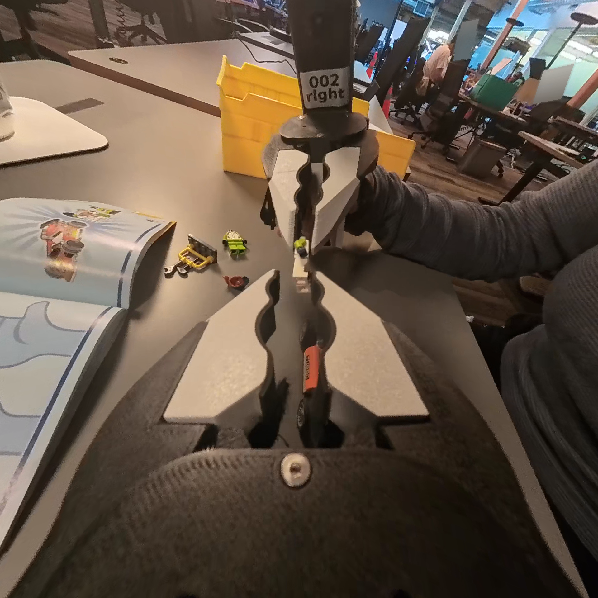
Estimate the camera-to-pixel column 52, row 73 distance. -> 0.441 m.
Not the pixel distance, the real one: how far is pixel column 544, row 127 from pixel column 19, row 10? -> 5.733 m.
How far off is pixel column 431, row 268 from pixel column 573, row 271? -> 0.132 m.
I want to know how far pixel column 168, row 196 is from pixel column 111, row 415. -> 0.294 m.
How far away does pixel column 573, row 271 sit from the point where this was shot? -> 0.254 m.
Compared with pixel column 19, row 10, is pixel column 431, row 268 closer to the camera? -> Yes.
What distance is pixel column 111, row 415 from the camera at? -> 0.067 m.
